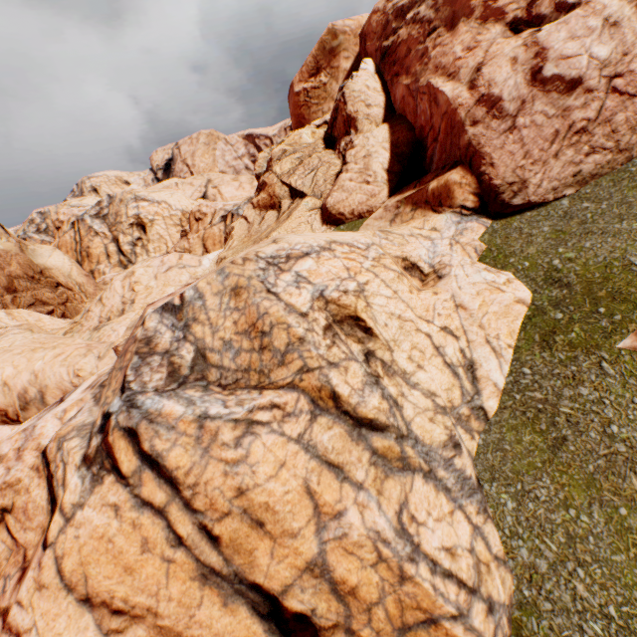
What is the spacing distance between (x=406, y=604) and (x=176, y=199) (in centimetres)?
4977

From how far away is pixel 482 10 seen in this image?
572 centimetres

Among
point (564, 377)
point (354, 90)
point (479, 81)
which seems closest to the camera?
point (564, 377)

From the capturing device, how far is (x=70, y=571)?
9.71 feet

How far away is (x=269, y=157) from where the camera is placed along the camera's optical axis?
993cm

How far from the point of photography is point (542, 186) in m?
4.92

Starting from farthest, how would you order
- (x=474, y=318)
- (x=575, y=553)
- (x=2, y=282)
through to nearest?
(x=2, y=282) > (x=474, y=318) > (x=575, y=553)

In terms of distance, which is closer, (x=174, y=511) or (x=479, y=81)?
(x=174, y=511)

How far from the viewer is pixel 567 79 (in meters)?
4.70

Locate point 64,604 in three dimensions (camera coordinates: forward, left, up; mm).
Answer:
(2941, 2349, -2643)

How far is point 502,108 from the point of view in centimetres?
512

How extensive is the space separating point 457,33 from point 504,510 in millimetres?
7822

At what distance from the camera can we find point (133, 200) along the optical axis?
41.7 m

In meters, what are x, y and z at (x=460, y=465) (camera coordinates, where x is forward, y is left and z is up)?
(3.22, -1.43, -1.48)

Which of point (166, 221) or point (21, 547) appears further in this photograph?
point (166, 221)

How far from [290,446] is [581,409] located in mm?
2964

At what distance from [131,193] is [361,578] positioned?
50260 millimetres

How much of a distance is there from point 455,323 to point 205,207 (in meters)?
31.6

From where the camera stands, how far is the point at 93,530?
2.98 metres

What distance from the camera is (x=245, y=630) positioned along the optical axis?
9.20ft

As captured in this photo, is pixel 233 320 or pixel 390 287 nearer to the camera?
pixel 233 320

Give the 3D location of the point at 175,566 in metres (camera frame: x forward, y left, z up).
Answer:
(2.84, 1.28, -2.22)

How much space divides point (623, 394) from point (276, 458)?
11.3 ft
